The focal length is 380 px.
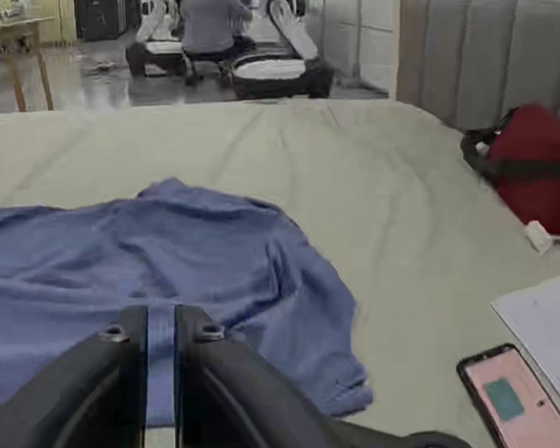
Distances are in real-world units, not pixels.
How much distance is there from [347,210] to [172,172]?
0.307 m

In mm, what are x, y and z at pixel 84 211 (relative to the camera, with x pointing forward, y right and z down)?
(480, -274, -12)

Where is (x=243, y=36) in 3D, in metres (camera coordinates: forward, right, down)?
(2.988, -0.255, -1.620)

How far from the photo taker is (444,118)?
3.112ft

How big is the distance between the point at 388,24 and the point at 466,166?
2.529 meters

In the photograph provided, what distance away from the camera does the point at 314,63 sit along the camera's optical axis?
2444mm

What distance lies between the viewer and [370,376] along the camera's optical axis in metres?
0.328

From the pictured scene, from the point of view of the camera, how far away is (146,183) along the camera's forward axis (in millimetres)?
592

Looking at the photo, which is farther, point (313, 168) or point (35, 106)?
point (35, 106)

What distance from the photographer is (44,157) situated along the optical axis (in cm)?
64.5

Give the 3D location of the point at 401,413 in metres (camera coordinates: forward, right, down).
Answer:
(0.295, 0.111, 0.161)

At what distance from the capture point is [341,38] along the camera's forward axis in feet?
11.225

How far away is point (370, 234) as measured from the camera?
52.0 cm

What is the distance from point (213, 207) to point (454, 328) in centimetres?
32.6

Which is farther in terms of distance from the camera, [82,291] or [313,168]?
[313,168]

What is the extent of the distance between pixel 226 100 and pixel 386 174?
93.29 inches

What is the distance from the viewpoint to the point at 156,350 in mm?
273

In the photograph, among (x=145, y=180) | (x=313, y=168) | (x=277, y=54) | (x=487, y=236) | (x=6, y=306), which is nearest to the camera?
(x=6, y=306)

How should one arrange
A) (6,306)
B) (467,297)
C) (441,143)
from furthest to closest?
(441,143), (467,297), (6,306)

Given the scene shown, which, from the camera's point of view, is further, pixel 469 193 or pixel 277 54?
pixel 277 54

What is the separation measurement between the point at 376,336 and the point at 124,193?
1.390 feet

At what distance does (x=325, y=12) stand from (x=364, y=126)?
10.830ft

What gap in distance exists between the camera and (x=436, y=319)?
0.391 metres
